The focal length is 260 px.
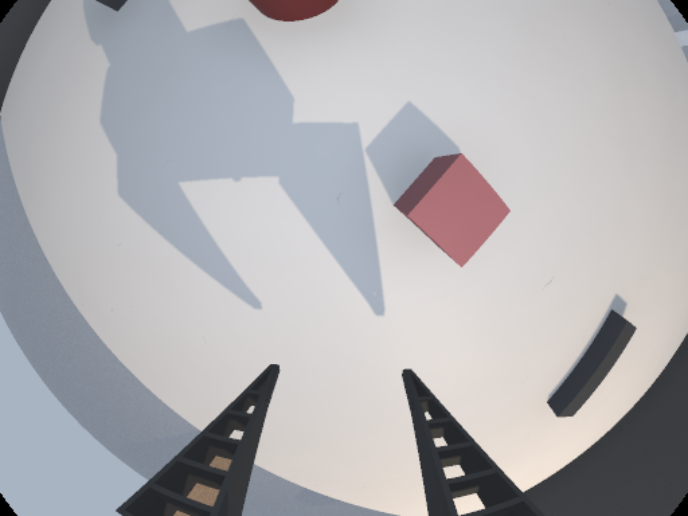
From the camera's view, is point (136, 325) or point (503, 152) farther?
point (136, 325)

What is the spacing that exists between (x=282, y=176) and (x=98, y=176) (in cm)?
14.6

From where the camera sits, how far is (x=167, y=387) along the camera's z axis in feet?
0.583

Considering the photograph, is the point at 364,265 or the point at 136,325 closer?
the point at 364,265

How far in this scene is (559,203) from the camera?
121 mm

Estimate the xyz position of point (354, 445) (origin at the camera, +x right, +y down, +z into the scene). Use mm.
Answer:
(9, 169, 191)

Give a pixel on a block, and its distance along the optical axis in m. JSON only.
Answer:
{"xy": [453, 206], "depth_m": 0.093}

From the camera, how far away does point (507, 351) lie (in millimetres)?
156

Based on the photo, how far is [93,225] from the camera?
0.428 ft

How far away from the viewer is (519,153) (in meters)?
0.114

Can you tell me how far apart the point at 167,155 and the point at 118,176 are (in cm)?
4.8

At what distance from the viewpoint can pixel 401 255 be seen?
13.4 cm

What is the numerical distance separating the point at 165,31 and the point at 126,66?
0.037 metres

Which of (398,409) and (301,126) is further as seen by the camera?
(398,409)

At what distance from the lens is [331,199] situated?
126 mm

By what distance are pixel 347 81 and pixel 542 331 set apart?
0.210m

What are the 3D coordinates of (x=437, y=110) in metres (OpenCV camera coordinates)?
(0.047, -0.074, 0.110)

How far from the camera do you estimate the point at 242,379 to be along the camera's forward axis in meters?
0.166
